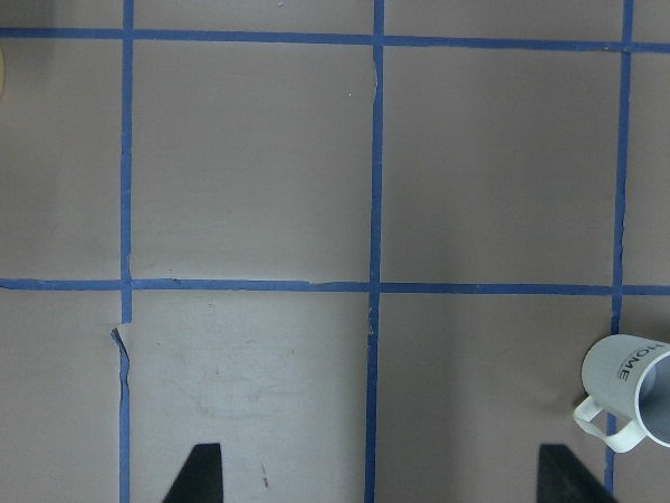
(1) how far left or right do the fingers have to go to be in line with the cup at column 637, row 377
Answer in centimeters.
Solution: right 23.1
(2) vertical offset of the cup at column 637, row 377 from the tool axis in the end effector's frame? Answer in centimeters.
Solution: down 5.9
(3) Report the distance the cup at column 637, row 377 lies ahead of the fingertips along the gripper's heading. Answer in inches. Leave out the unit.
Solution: 10.2
